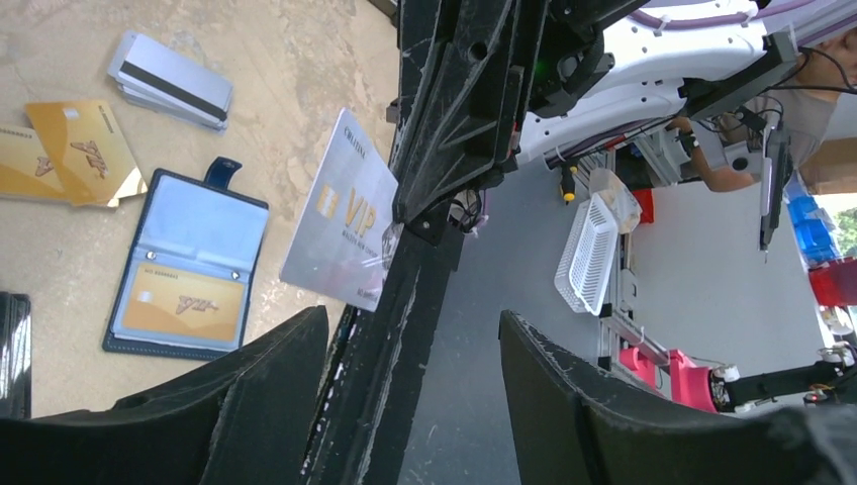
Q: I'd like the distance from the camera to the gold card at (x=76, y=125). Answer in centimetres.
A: The depth is 34.4 cm.
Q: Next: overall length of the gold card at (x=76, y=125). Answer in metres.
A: 0.085 m, roughly.
